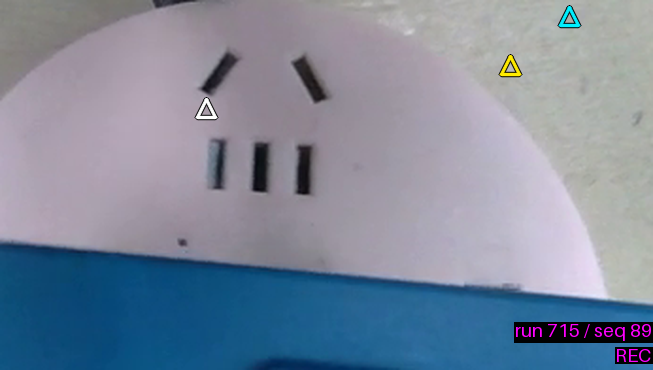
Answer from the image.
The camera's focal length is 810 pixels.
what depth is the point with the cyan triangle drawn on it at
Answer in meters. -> 0.168
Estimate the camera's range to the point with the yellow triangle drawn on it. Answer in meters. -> 0.164
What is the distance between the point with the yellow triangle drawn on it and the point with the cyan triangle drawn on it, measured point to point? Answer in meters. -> 0.016
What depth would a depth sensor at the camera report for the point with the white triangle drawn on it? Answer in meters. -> 0.123
